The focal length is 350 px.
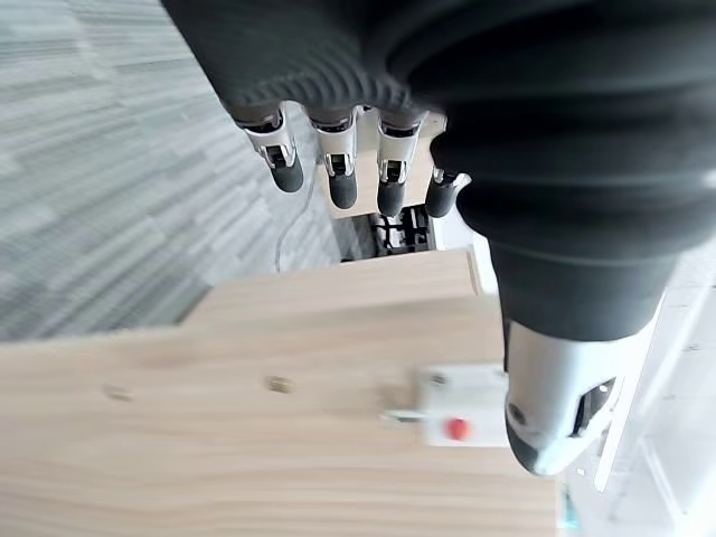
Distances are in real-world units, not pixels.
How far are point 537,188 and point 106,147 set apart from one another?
1.024 metres

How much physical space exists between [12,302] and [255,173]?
91.9 centimetres

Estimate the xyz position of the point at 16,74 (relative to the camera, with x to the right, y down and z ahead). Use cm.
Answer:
(-66.0, -40.4, 64.5)

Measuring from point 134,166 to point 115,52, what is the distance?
11.13 inches

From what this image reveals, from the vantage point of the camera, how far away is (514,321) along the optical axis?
73 millimetres

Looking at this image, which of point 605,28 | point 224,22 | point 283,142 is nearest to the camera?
point 605,28

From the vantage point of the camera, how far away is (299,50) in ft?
0.216

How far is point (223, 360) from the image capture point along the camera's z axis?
0.161 m

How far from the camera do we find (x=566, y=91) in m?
0.046

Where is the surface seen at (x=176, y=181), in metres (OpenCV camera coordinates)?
(-0.534, -0.299, 0.985)

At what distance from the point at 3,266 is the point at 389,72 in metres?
0.824

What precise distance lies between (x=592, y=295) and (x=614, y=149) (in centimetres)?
2.4

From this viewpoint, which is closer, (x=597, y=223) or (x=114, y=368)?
(x=597, y=223)

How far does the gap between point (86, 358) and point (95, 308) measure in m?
0.702

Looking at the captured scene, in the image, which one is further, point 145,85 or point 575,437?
point 145,85

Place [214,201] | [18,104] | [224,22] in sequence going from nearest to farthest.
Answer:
1. [224,22]
2. [18,104]
3. [214,201]

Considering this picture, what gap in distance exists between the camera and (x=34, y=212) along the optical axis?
65.1 cm

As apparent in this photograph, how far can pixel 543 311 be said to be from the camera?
0.066 meters

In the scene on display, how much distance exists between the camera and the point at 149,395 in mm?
178

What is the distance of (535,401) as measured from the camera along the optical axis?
0.079 metres

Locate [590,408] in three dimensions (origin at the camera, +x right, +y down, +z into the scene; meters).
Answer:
(0.048, 0.026, 0.075)

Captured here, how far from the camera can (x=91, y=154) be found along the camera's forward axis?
0.770 meters
